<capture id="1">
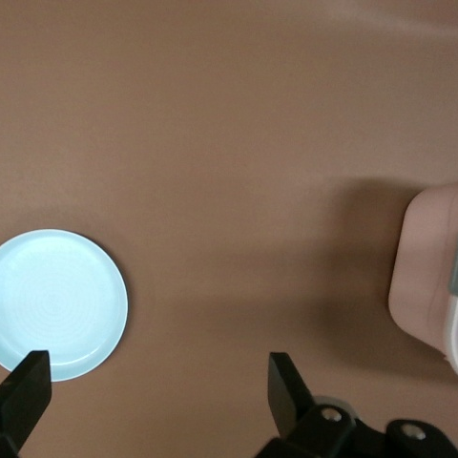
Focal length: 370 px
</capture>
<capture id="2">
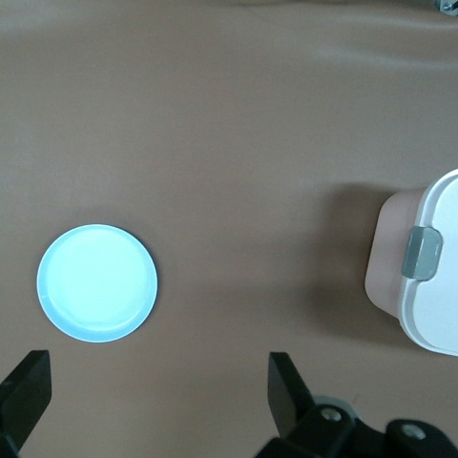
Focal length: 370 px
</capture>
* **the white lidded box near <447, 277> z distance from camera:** 45.2 centimetres
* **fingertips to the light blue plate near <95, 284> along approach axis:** 42.0 centimetres
